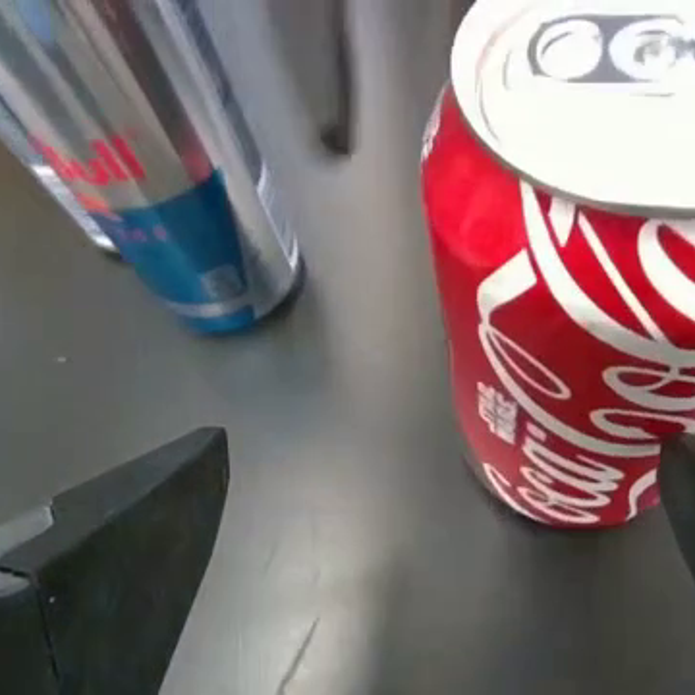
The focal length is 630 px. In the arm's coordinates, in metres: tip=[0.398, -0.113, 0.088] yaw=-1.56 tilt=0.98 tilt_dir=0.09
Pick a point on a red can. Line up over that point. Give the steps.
Red can: pixel (643, 251)
Spot straight below the gripper: (459, 581)
Error right in the picture ≈ 0.026 m
Error up in the picture ≈ 0.005 m
Picture right, in the arm's axes = (cos(yaw), sin(yaw)) = (cos(-1.56), sin(-1.56)) = (0.011, -1.000)
Picture up, in the arm's axes = (-sin(yaw), cos(yaw)) = (1.000, 0.011)
Move = error right × picture right + error up × picture up = 0.026 × (0.011, -1.000) + 0.005 × (1.000, 0.011) = (0.005, -0.026) m
Goal = tip + move = (0.398, -0.113) + (0.005, -0.026) = (0.403, -0.139) m
Distance to move = √(0.005² + (-0.026)²) = 0.026 m
Lined up already (within 0.02 m)? 0.026 ≥ 0.02, so no
